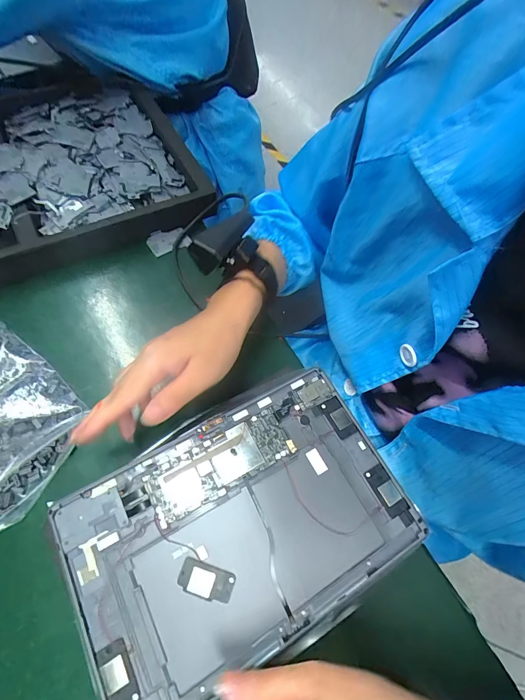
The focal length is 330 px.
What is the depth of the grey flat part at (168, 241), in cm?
41.5
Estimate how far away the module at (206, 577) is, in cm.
24.6
